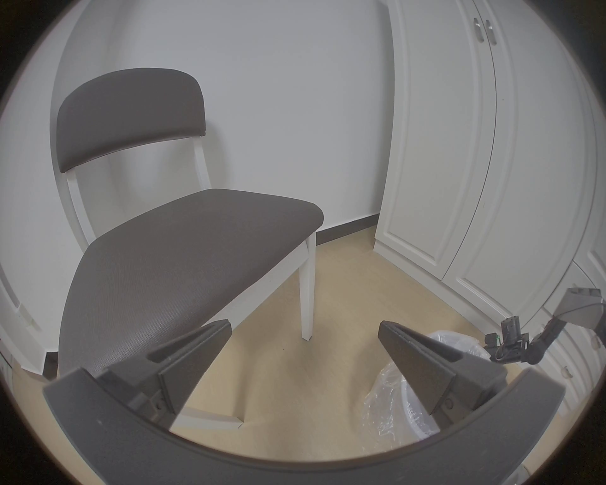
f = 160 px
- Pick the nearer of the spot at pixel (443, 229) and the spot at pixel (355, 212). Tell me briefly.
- Looks like the spot at pixel (443, 229).
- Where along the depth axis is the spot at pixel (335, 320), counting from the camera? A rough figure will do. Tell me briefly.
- Depth: 0.54 m.
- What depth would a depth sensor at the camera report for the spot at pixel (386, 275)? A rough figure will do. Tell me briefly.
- Somewhere near 0.72 m.
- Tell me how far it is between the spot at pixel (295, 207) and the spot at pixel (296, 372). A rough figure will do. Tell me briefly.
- Straight line: 0.45 m.
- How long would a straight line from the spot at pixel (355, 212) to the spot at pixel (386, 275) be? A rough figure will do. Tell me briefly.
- About 0.43 m.
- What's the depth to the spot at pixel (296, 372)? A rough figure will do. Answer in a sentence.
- The camera is 0.39 m from the spot at pixel (296, 372).
